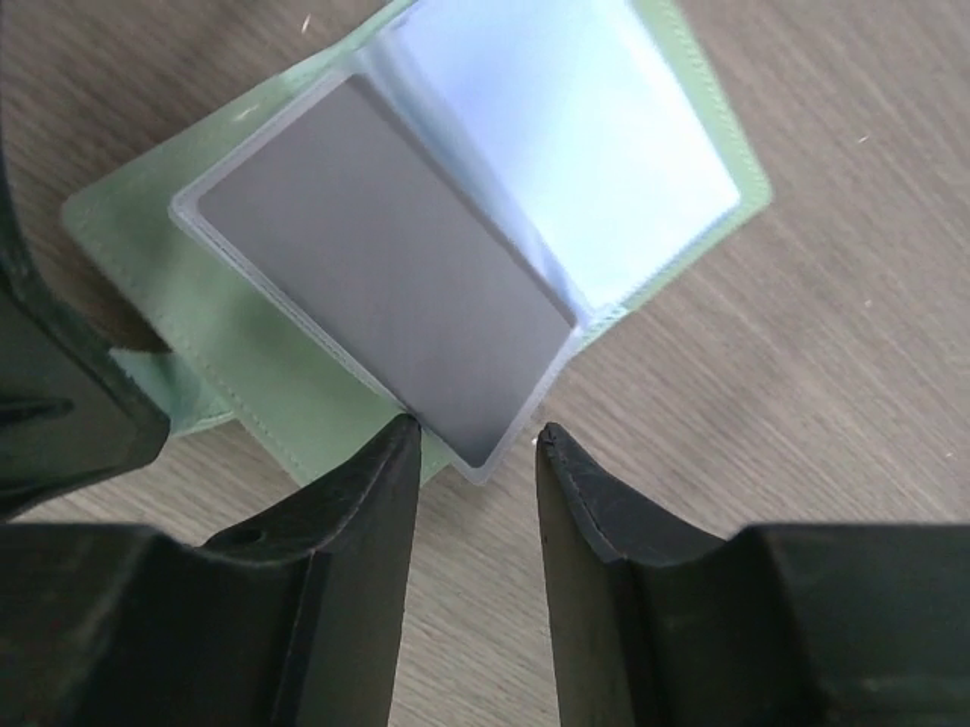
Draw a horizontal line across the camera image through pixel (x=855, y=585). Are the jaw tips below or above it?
above
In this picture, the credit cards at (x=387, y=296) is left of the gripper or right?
left
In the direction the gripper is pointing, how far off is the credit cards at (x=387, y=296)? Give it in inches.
1
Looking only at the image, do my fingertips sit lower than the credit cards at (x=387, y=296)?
yes
